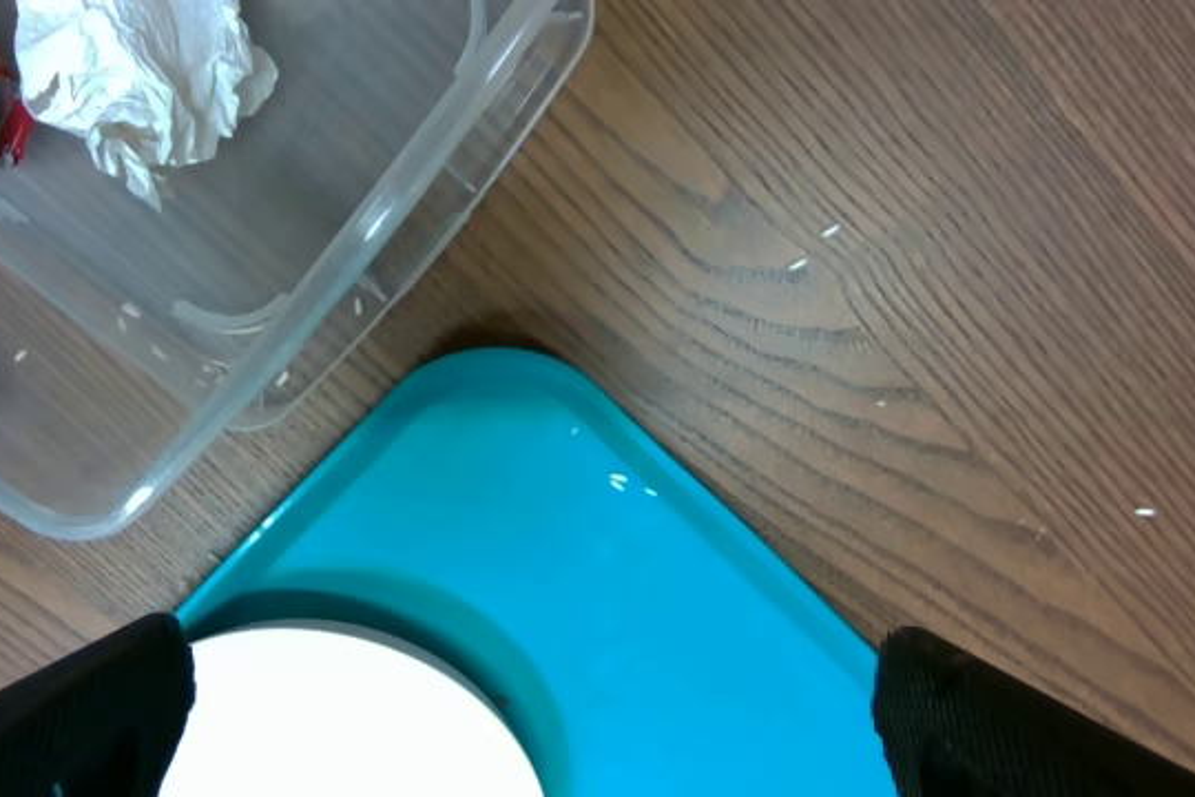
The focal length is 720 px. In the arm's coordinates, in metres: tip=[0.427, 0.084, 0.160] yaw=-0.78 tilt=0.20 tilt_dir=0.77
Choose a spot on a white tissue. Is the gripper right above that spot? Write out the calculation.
White tissue: at (147, 74)
Spot straight below the gripper: (533, 381)
Error right in the picture ≈ -0.102 m
Error up in the picture ≈ 0.092 m
Picture right, in the arm's axes = (cos(yaw), sin(yaw)) = (cos(-0.78), sin(-0.78)) = (0.711, -0.703)
Picture up, in the arm's axes = (-sin(yaw), cos(yaw)) = (0.703, 0.711)
Move = error right × picture right + error up × picture up = -0.102 × (0.711, -0.703) + 0.092 × (0.703, 0.711) = (-0.008, 0.137) m
Goal = tip + move = (0.427, 0.084) + (-0.008, 0.137) = (0.419, 0.221) m
Length of the move = √((-0.008)² + 0.137²) = 0.137 m
Lined up (within 0.02 m)? 0.137 ≥ 0.02, so no
